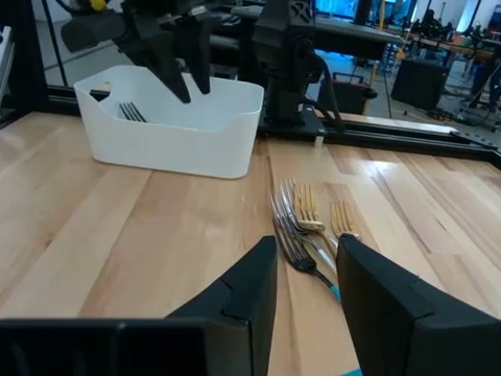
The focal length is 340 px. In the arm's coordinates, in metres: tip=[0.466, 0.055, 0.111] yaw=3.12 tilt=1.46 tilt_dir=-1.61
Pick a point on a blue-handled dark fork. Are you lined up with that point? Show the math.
Blue-handled dark fork: pixel (291, 244)
Going straight down, the gripper lands: below the picture
Offset right in the picture ≈ 0.017 m
Offset up in the picture ≈ 0.154 m
Picture right, in the arm's axes = (cos(yaw), sin(yaw)) = (cos(3.12), sin(3.12)) = (-1.000, 0.022)
Picture up, in the arm's axes = (-sin(yaw), cos(yaw)) = (-0.022, -1.000)
Move = offset right · picture right + offset up · picture up = 0.017 · (-1.000, 0.022) + 0.154 · (-0.022, -1.000) = (-0.020, -0.154) m
Target = tip + move = (0.466, 0.055) + (-0.020, -0.154) = (0.446, -0.099) m
Length of the move = √((-0.020)² + (-0.154)²) = 0.155 m
Lined up (within 0.02 m)? 0.155 ≥ 0.02, so no
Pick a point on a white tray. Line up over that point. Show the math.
White tray: pixel (195, 137)
Going straight down, the gripper lands: below the picture
Offset right in the picture ≈ -0.093 m
Offset up in the picture ≈ 0.255 m
Picture right, in the arm's axes = (cos(yaw), sin(yaw)) = (cos(3.12), sin(3.12)) = (-1.000, 0.022)
Picture up, in the arm's axes = (-sin(yaw), cos(yaw)) = (-0.022, -1.000)
Move = offset right · picture right + offset up · picture up = -0.093 · (-1.000, 0.022) + 0.255 · (-0.022, -1.000) = (0.087, -0.257) m
Target = tip + move = (0.466, 0.055) + (0.087, -0.257) = (0.553, -0.202) m
Length of the move = √(0.087² + (-0.257)²) = 0.271 m
Lined up before the move (within 0.02 m)? 0.271 ≥ 0.02, so no
